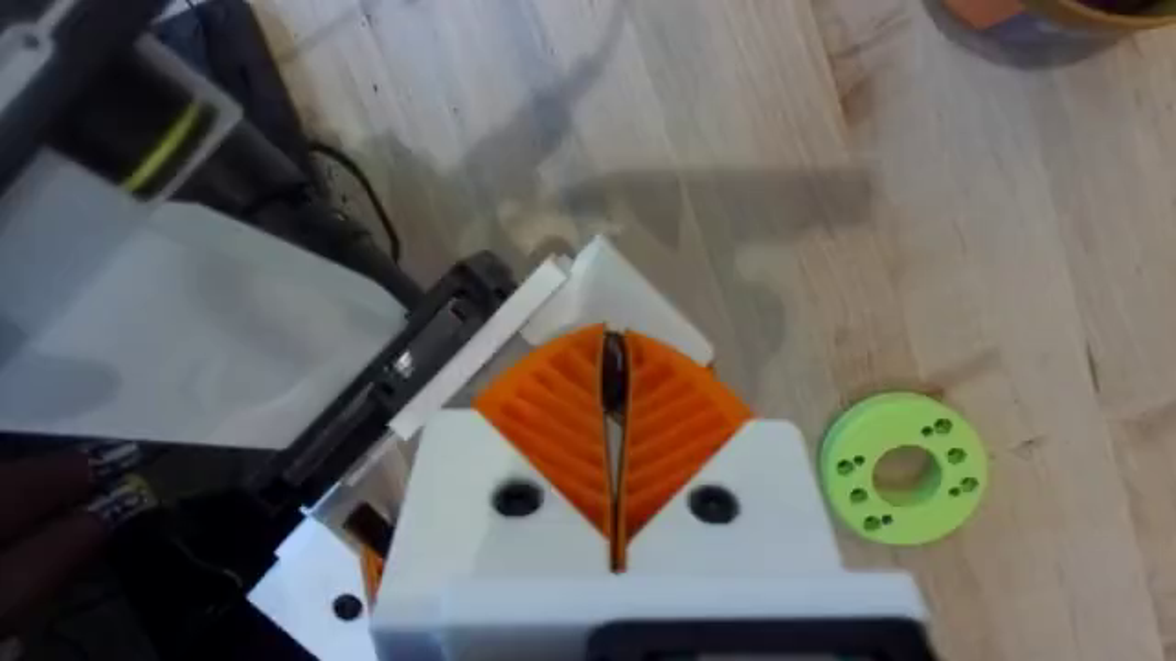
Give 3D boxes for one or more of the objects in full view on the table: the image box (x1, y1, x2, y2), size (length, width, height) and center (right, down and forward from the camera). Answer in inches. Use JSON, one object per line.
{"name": "green plastic ring", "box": [820, 393, 989, 545], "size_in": [3.6, 3.4, 0.7], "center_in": [7.0, 3.0, 15.2]}

